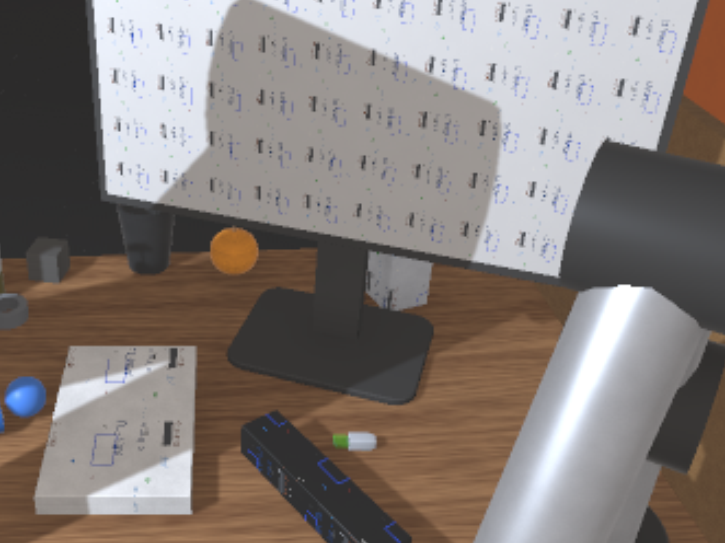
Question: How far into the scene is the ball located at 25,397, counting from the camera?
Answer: 884 mm

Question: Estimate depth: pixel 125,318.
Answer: 1074 mm

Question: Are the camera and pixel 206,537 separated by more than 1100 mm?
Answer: no

